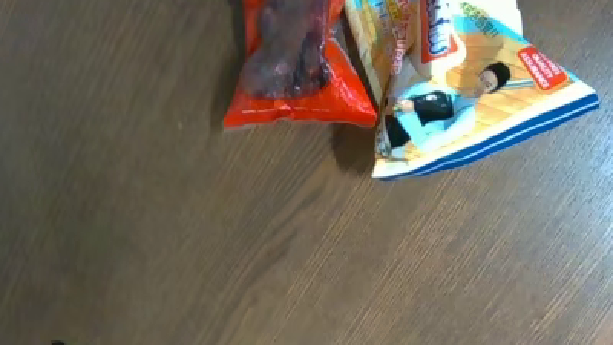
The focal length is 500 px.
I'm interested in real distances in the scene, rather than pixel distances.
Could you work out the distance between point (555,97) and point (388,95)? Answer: 9.5cm
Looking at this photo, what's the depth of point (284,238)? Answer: 37.0cm
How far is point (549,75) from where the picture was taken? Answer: 28.1cm
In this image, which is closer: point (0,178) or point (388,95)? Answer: Point (388,95)
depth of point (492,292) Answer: 35.0cm
